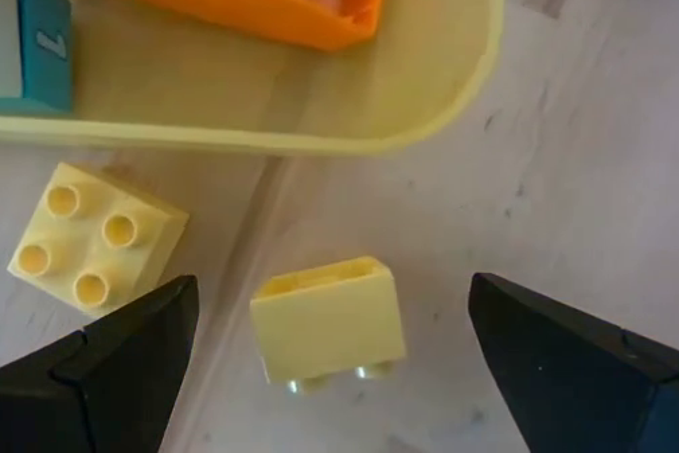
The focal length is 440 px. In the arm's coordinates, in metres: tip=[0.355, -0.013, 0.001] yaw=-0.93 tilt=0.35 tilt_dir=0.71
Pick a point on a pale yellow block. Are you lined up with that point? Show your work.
Pale yellow block: pixel (328, 321)
Going straight down, the gripper lands at: (336, 290)
Gap right in the picture ~ -0.002 m
Gap up in the picture ~ -0.005 m
Picture right, in the arm's axes = (cos(yaw), sin(yaw)) = (cos(-0.93), sin(-0.93)) = (0.598, -0.802)
Picture up, in the arm's axes = (-sin(yaw), cos(yaw)) = (0.802, 0.598)
Move = gap right * picture right + gap up * picture up = -0.002 * (0.598, -0.802) + (-0.005) * (0.802, 0.598) = (-0.005, -0.001) m
New position = tip + move = (0.355, -0.013) + (-0.005, -0.001) = (0.350, -0.014) m
Distance to move = sqrt((-0.005)**2 + (-0.001)**2) = 0.005 m
Lined up (within 0.02 m)? 0.005 < 0.02, so yes
